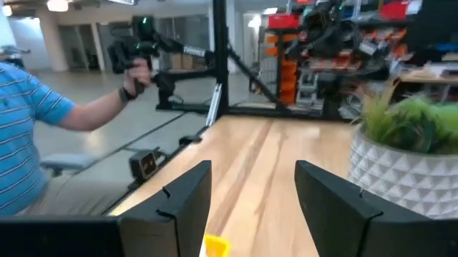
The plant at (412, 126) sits 248 mm from the gripper's fingertips.
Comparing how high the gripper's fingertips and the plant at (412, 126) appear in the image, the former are lower.
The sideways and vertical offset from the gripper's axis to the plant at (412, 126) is 195 mm to the right and 31 mm down.
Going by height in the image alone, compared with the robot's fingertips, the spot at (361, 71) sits higher.
